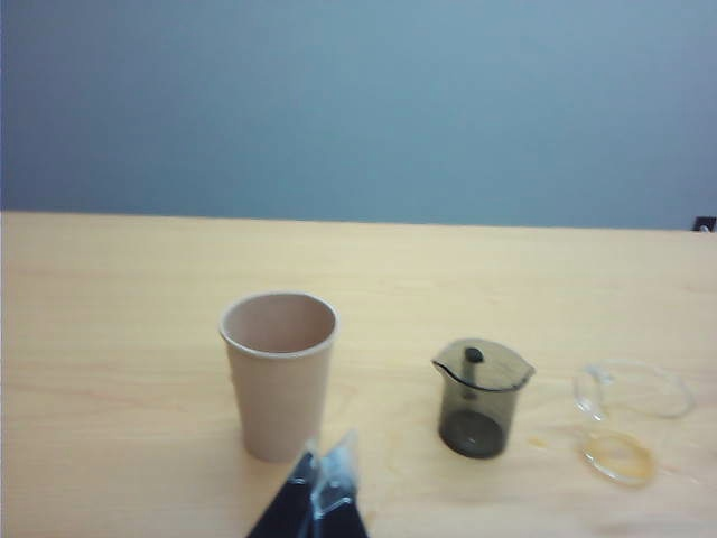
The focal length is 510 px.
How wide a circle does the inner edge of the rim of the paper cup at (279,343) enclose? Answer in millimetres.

70

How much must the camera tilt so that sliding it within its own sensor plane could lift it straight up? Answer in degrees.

26

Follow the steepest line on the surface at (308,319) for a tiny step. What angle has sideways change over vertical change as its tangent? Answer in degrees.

8

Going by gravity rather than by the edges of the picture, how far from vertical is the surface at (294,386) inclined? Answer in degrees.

8

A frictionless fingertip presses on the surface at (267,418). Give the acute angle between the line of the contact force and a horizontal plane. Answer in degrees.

7

